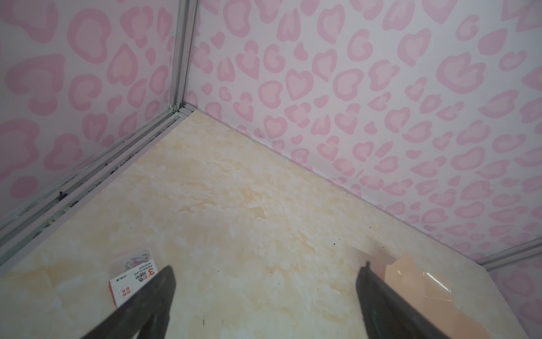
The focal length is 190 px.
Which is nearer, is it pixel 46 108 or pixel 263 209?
pixel 46 108

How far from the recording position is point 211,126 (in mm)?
536

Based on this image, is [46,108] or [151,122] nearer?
[46,108]

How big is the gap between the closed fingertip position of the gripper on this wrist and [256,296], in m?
0.255

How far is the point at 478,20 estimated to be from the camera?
1.211 feet

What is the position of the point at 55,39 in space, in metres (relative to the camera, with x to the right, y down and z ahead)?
(-0.270, -0.156, 0.245)

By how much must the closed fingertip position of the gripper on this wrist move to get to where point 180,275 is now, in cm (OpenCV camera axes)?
(-12.3, 9.6, 18.8)

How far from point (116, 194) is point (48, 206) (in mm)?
100

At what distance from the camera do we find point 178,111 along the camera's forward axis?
554mm

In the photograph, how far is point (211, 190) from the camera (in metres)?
0.398

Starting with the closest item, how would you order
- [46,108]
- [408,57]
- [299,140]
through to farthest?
[46,108]
[408,57]
[299,140]

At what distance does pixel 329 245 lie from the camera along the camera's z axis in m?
0.439

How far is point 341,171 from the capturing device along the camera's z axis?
61.5cm

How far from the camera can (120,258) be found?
0.264 meters

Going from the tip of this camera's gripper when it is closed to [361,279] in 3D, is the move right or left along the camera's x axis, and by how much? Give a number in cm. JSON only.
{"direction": "right", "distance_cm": 4.7}

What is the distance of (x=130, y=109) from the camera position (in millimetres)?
425

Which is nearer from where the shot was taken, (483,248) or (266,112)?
(266,112)

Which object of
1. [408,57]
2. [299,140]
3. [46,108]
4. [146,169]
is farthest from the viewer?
[299,140]

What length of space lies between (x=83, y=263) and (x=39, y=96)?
0.217 meters

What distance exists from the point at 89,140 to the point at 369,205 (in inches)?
28.96

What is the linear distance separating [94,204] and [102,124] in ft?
0.540

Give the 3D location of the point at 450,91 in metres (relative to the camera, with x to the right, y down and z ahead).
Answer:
(0.433, -0.168, 0.440)

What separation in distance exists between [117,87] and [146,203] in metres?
0.221

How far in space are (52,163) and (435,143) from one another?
83.1 cm

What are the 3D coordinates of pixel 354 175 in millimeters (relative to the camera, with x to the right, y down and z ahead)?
(292, 19, 615)

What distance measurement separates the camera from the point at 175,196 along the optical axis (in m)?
0.357

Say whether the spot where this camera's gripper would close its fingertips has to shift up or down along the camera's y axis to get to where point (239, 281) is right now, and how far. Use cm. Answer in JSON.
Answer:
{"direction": "down", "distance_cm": 12.0}
